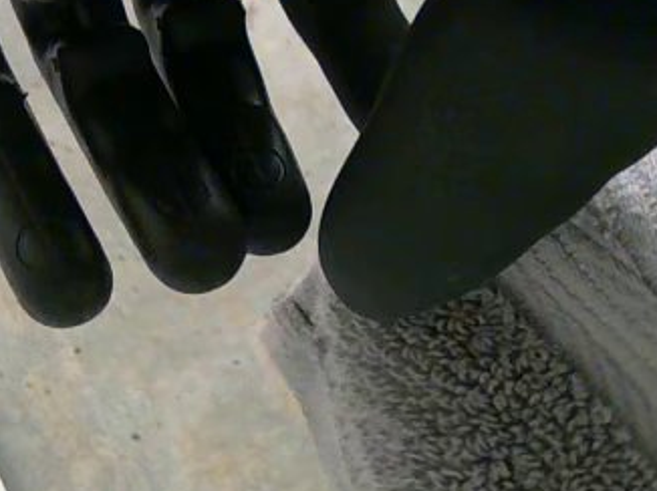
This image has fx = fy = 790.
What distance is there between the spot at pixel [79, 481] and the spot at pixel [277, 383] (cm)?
I'd say 19 centimeters.

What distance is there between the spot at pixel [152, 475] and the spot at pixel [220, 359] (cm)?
I'd say 12 centimeters.

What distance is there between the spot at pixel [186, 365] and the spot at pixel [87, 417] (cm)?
I'd say 10 centimeters.

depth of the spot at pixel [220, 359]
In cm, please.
Maybe 69 centimeters.

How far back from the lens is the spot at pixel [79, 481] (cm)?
Close to 67 centimeters.

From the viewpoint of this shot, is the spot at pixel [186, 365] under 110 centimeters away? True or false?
True

